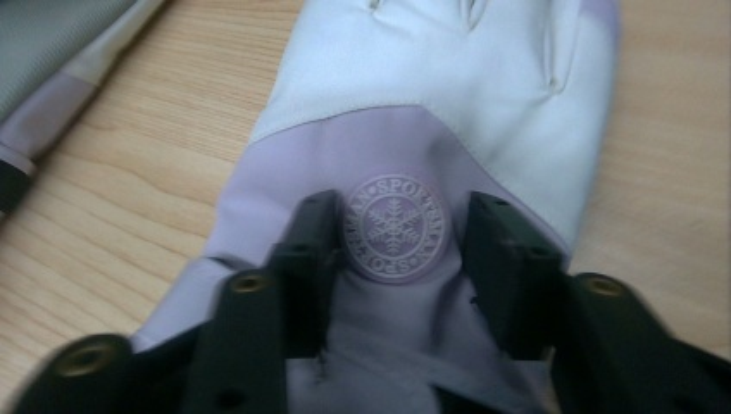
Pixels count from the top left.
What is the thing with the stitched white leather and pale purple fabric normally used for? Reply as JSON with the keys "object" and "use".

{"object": "glove", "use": "covering and protecting the hand"}

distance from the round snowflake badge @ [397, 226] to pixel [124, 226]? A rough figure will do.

Approximately 11 centimeters.

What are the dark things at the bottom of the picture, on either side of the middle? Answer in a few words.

Black gripper fingers

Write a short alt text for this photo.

Robot gripper over a white and lavender glove

